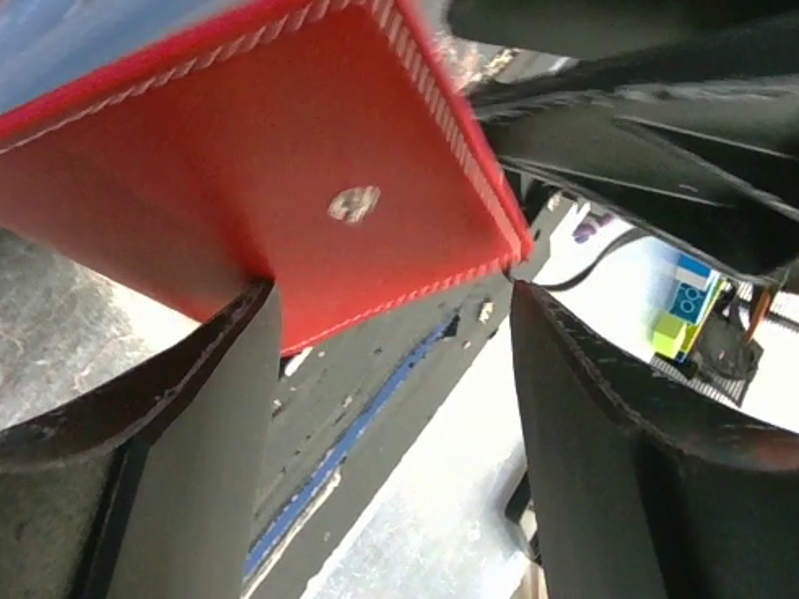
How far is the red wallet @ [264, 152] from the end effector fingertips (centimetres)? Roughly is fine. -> about 6 cm
